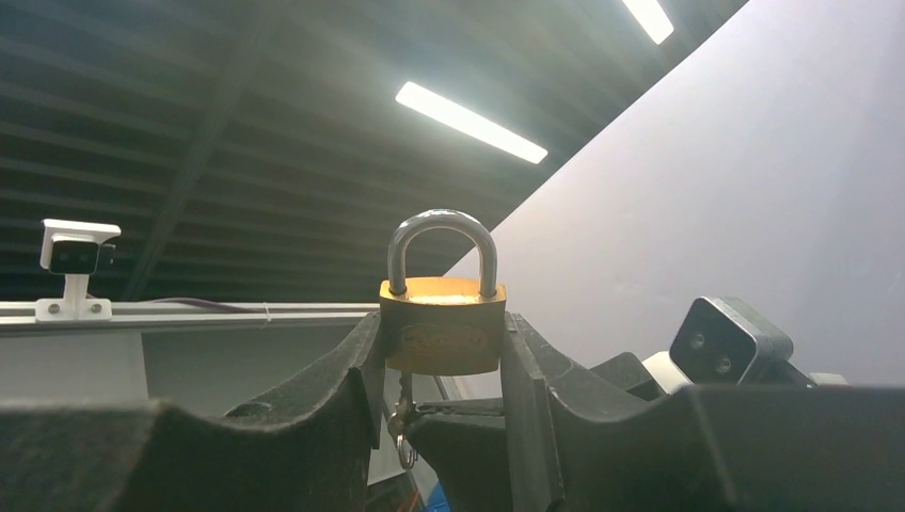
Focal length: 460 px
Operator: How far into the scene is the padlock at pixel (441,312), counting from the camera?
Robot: It's 13.3 centimeters away.
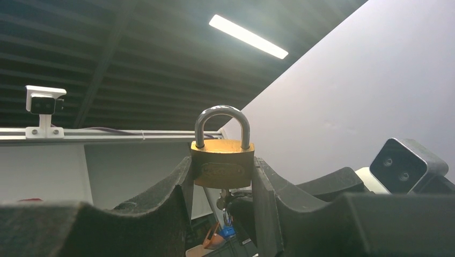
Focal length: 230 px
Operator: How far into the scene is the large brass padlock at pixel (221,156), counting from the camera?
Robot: It's 13.1 centimeters away.
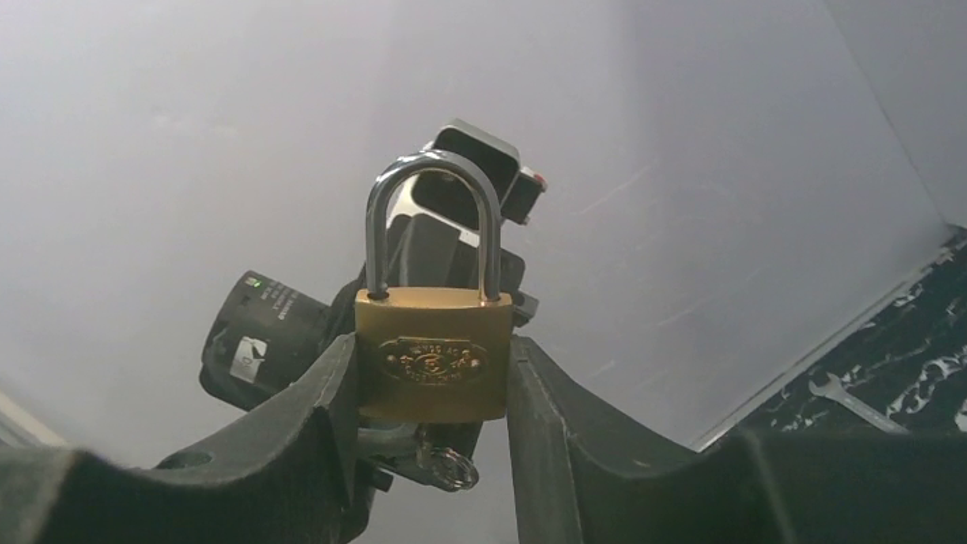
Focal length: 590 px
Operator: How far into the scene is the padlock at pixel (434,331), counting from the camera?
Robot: It's 13.5 centimeters away.
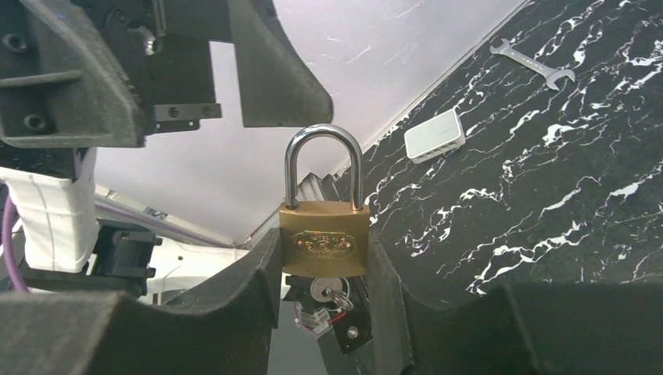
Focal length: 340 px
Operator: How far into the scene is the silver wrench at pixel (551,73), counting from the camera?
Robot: It's 53.6 centimeters away.
